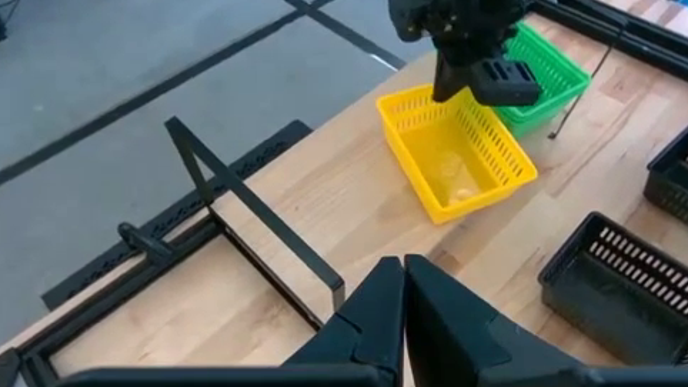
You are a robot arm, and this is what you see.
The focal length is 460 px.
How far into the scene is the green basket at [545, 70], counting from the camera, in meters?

0.546 m

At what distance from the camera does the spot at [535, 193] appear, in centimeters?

56.3 cm

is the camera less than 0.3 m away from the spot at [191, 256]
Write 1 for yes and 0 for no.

0

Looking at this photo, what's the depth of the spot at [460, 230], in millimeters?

536 mm

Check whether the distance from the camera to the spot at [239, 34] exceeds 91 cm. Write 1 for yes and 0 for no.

1

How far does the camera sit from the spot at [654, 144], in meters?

0.602 m

